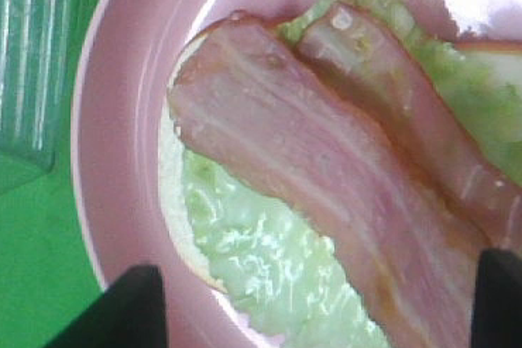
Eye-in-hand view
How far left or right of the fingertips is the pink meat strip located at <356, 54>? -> right by 0.015 m
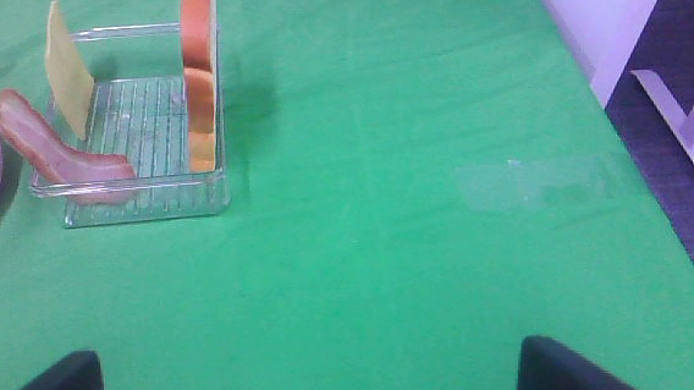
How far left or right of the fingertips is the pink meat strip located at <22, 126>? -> left by 0.183 m
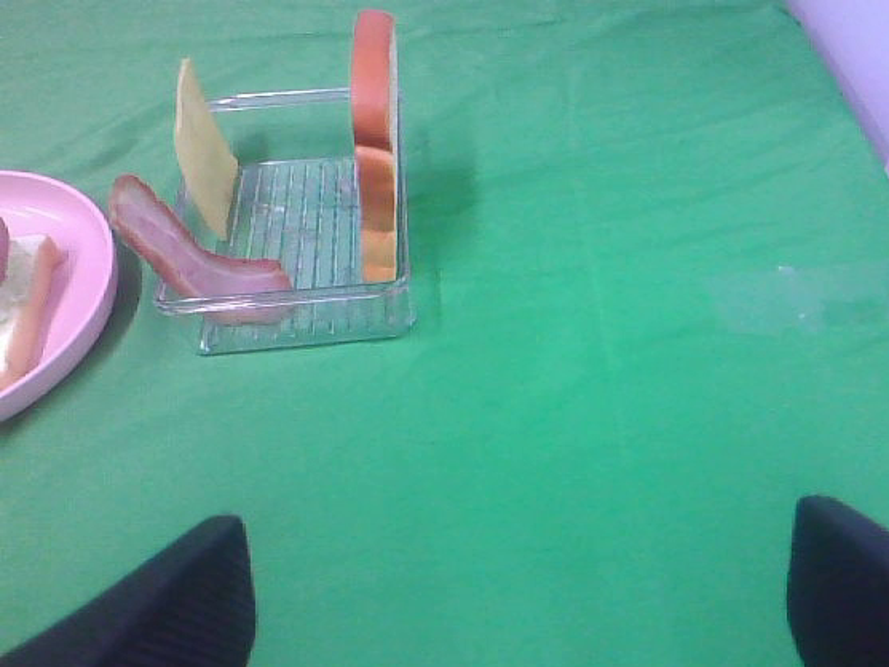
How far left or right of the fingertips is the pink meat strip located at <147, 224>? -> left by 0.182 m
